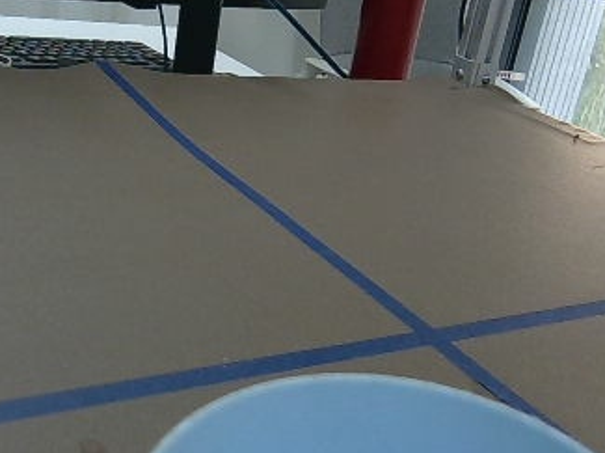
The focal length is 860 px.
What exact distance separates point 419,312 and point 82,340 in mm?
148

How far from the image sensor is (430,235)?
46.6 centimetres

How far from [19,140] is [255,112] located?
19.4 centimetres

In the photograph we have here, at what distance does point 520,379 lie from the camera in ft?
1.128

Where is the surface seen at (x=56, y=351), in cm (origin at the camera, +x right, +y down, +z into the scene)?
(-8.6, 4.4, 30.0)

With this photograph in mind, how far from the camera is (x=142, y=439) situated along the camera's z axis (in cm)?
26.5

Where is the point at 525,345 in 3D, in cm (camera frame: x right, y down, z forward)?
(9.3, 5.0, 36.9)

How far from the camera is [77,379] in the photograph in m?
0.287

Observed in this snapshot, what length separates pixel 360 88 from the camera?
760 millimetres

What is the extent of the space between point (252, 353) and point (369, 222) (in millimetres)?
162

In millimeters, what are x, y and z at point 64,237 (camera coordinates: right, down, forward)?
(-107, 5, 382)

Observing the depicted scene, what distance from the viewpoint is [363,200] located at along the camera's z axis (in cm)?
49.6

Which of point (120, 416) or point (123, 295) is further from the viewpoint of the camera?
point (123, 295)

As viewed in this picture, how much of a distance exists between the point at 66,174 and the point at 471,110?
1.349 ft

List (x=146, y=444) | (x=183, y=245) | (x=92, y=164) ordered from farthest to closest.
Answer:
(x=92, y=164) > (x=183, y=245) > (x=146, y=444)

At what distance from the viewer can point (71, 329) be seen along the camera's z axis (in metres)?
0.314

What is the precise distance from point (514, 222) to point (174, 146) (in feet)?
0.685

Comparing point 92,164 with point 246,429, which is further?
point 92,164

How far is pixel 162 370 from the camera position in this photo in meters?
0.302

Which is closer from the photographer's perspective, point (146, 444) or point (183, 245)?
point (146, 444)

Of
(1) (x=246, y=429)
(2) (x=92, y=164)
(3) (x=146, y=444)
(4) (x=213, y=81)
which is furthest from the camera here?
(4) (x=213, y=81)

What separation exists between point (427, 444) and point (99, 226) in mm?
267

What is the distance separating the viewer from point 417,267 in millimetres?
424
